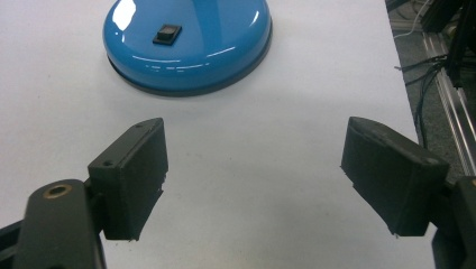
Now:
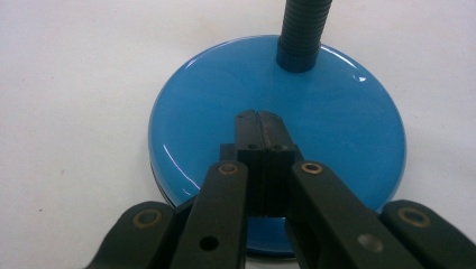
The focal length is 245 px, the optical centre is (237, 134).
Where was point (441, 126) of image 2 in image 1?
[307, 15]
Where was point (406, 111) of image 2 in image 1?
[285, 10]
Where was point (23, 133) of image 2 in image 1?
[15, 60]
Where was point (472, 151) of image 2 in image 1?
[323, 26]
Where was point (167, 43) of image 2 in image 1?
out of view
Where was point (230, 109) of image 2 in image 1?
[154, 14]
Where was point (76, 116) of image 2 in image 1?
[52, 45]
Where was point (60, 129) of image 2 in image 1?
[41, 54]
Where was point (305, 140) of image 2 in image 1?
[202, 23]
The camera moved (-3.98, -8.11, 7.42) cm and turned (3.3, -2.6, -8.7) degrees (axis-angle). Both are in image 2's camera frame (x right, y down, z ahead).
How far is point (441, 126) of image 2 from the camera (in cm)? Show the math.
Match in image 1: (307, 15)
Lens distortion: small
Corrected for the turn = (307, 15) rotated by (-3.3, 2.6, 8.7) degrees = (333, 43)
Disparity in x = 333 − 441 = -108 px
Pixels from centre = 333 − 237 = 96 px
Depth = (focal length × move right − pixels from centre × move ahead) / disparity = (245 × (-3.98) − 96 × 7.42) / (-108) = (-975.1 − 712.32) / (-108) = -1687.42 / (-108) = 15.6 cm
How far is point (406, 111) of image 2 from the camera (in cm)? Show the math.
Match in image 1: (285, 10)
Lens distortion: small
Corrected for the turn = (285, 10) rotated by (-3.3, 2.6, 8.7) degrees = (312, 35)
Disparity in x = 312 − 406 = -94 px
Pixels from centre = 312 − 237 = 75 px
Depth = (focal length × move right − pixels from centre × move ahead) / disparity = (245 × (-3.98) − 75 × 7.42) / (-94) = (-975.1 − 556.5) / (-94) = -1531.6 / (-94) = 16.3 cm
